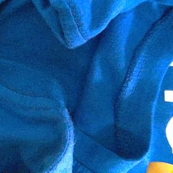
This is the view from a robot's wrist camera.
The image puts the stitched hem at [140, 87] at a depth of 14 centimeters.
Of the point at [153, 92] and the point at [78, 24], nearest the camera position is the point at [78, 24].
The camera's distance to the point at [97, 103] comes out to 14 centimeters.
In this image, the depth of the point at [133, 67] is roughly 14 centimeters.
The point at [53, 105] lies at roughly 12 centimeters from the camera.
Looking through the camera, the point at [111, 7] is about 11 centimeters away.
